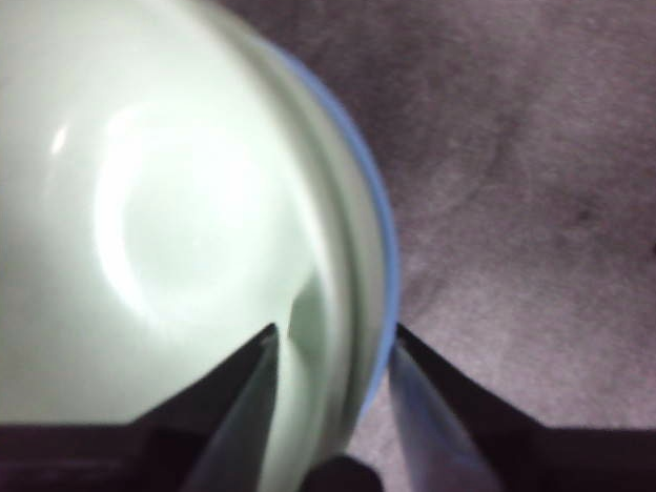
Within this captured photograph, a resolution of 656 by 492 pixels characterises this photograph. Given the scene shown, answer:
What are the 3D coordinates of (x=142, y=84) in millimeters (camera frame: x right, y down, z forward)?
(-56, -49, 144)

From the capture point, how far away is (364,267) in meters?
0.113

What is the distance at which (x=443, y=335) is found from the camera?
0.170 meters

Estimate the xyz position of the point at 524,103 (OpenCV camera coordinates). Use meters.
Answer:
(0.063, -0.046, 0.153)

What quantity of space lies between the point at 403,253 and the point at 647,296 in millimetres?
78

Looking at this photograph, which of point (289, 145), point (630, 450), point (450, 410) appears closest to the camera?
point (630, 450)

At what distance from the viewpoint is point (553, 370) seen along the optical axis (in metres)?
0.162

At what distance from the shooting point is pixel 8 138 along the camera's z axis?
151 mm

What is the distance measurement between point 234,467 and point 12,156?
0.126 m

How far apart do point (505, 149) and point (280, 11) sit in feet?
0.305

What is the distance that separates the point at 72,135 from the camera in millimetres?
156

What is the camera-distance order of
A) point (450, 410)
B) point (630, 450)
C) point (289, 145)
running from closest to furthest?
point (630, 450)
point (450, 410)
point (289, 145)

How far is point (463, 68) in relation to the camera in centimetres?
15.6

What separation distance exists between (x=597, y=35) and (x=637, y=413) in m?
0.123

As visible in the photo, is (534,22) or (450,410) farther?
(534,22)

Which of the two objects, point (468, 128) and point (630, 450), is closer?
point (630, 450)

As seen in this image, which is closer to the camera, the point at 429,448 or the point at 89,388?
the point at 429,448

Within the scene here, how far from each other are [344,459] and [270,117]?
7.8cm

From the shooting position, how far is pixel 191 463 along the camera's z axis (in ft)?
0.228

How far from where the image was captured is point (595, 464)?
54mm

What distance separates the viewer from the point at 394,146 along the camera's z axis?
6.52 inches

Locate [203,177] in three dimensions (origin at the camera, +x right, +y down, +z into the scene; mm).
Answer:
(-41, -23, 158)

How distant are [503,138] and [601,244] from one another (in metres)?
0.047
